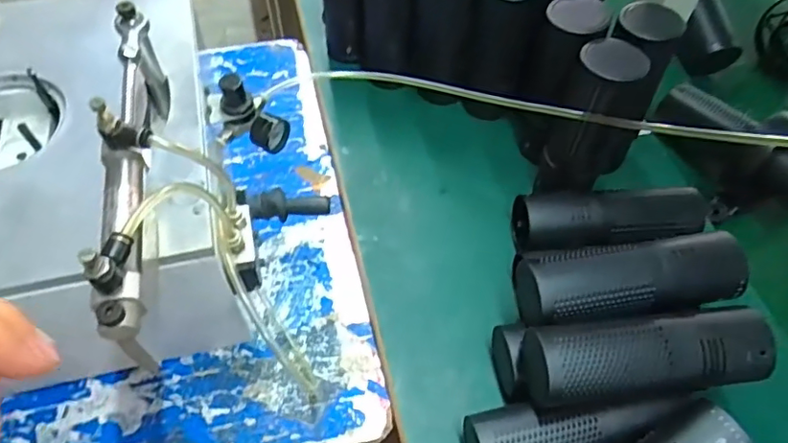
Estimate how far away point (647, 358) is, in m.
0.375
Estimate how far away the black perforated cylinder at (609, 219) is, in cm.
52.4
